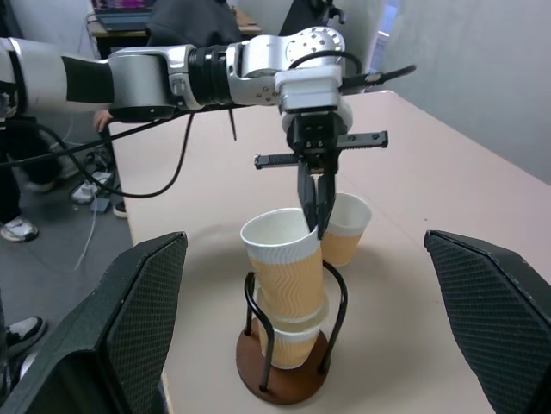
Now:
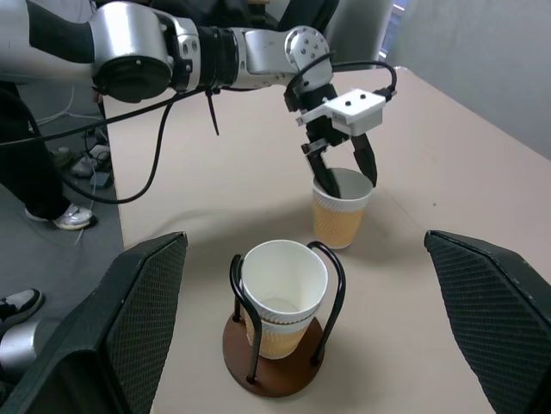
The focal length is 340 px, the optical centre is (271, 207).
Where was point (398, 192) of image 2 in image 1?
[391, 210]
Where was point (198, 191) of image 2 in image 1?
[205, 214]
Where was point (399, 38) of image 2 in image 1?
[385, 63]
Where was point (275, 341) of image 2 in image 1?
[288, 350]
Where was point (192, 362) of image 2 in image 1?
[208, 374]
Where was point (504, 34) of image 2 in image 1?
[482, 59]
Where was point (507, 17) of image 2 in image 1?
[484, 44]
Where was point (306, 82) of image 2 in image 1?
moved
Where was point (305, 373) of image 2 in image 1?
[313, 381]
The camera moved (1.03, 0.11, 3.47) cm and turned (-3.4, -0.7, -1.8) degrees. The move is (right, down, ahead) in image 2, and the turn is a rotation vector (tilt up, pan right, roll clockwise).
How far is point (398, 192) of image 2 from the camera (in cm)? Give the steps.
Match in image 1: (391, 210)
Lens distortion: small
Corrected for the turn = (391, 210) rotated by (3.4, 0.7, 1.8) degrees = (396, 194)
Disparity in x = 396 - 398 = -2 px, too small to triangulate
Depth: about 54.1 cm
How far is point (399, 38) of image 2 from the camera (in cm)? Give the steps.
Match in image 1: (385, 63)
Lens distortion: small
Corrected for the turn = (385, 63) rotated by (3.4, 0.7, 1.8) degrees = (398, 42)
Disparity in y = 42 - 38 = 4 px, too small to triangulate
Depth: about 118.9 cm
